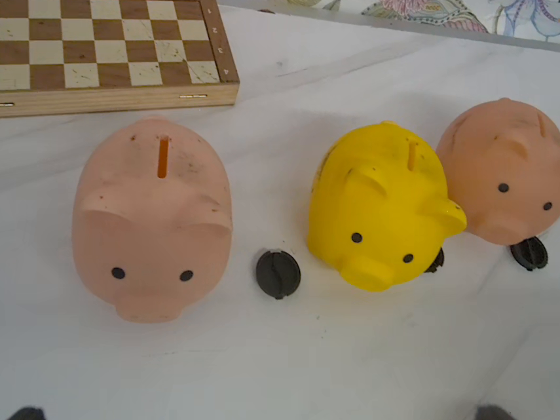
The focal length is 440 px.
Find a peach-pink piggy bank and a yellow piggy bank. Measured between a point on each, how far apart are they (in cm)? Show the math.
Peach-pink piggy bank: at (151, 223), depth ≈ 23.2 cm
Yellow piggy bank: at (382, 212), depth ≈ 28.2 cm
Difference across the image ≈ 13.5 cm
Depth difference = 28.2 - 23.2 = 5.0 cm
Distance = √(difference across the image² + depth difference²) = √(13.5² + 5.0²) = 14.4 cm
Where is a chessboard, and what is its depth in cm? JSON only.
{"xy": [38, 48], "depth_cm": 36.1}
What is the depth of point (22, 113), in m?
0.356
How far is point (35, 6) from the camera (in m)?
0.383
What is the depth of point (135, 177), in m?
0.241
